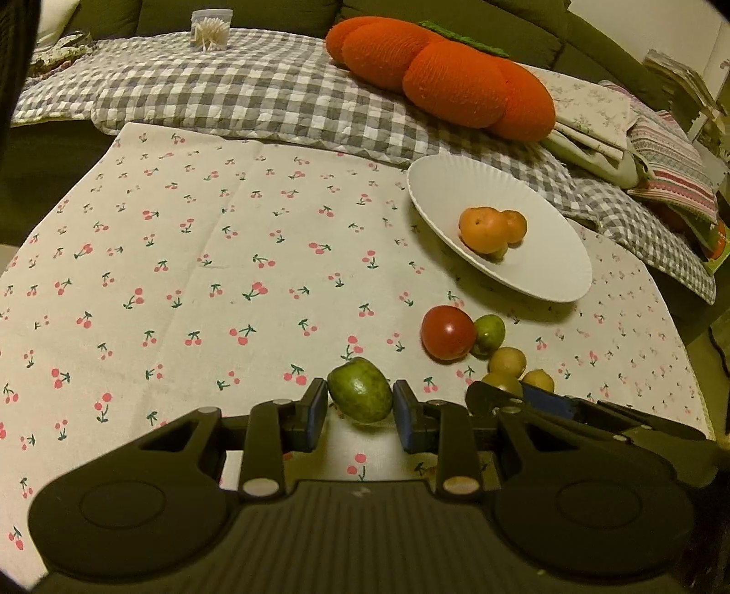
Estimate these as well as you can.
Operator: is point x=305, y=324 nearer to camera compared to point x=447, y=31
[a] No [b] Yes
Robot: b
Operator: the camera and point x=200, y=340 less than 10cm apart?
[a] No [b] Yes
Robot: a
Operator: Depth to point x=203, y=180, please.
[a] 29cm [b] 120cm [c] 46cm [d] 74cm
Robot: a
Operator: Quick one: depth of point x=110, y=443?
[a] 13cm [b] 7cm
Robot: a
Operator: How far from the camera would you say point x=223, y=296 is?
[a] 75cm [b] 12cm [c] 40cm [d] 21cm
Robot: d
